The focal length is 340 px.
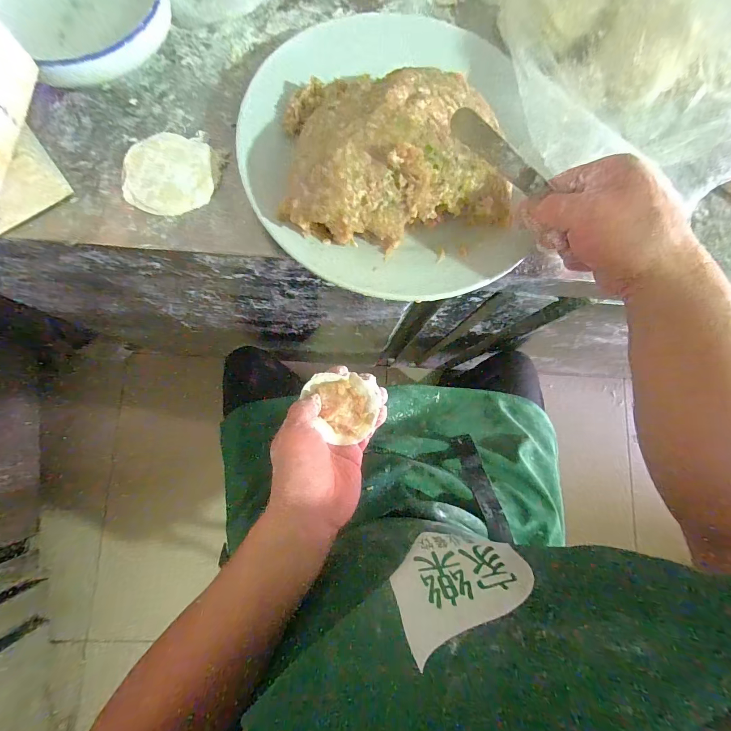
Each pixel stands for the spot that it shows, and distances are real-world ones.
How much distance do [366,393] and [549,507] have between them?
12.66 inches

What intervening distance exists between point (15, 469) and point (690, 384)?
48.23 inches

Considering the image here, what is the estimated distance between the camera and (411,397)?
22.72 inches

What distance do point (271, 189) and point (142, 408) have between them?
42.37 inches

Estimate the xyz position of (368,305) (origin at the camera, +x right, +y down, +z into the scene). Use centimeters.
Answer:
(0.4, -8.4, 48.3)

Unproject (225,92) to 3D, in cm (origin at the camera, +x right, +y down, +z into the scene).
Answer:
(-13.9, -26.9, 34.0)

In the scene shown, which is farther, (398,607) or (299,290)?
(299,290)

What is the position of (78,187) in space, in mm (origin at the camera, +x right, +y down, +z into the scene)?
(-260, -161, 311)

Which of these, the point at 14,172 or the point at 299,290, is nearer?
the point at 14,172

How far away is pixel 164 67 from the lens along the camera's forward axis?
0.341m

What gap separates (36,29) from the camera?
30.7cm

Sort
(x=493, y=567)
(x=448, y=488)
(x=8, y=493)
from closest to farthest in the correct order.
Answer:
(x=493, y=567) → (x=448, y=488) → (x=8, y=493)

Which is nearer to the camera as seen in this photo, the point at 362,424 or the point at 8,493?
the point at 362,424

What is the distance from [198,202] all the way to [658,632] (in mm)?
465

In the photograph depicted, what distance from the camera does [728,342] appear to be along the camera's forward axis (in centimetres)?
22.7

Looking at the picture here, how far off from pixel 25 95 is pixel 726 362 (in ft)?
1.807

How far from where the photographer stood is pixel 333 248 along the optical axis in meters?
0.297

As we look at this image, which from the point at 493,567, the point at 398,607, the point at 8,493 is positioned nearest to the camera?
the point at 398,607

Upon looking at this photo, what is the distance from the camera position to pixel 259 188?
0.296 metres

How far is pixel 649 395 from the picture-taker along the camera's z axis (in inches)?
11.30

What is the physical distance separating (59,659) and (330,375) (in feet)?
3.750

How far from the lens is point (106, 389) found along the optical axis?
1.003 m

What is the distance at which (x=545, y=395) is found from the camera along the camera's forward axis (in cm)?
118.1
